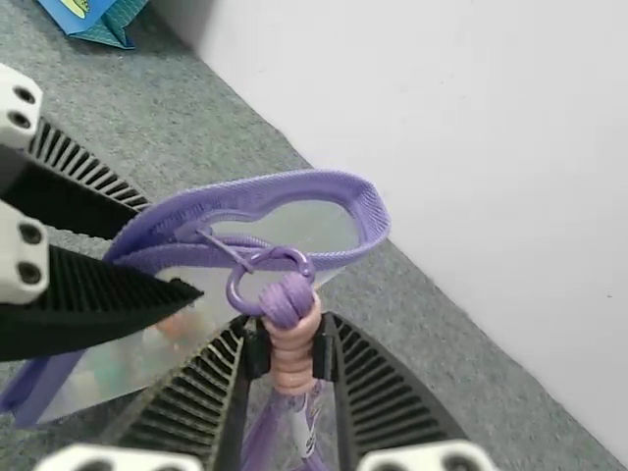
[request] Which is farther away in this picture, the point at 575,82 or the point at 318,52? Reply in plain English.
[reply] I'd go with the point at 318,52.
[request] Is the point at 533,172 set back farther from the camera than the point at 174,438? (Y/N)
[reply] Y
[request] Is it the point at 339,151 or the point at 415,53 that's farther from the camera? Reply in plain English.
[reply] I'd go with the point at 339,151.
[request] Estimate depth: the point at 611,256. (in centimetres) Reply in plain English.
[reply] It's roughly 41.6 centimeters from the lens.
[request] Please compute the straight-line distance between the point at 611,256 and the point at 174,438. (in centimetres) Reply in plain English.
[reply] ~44.9 centimeters
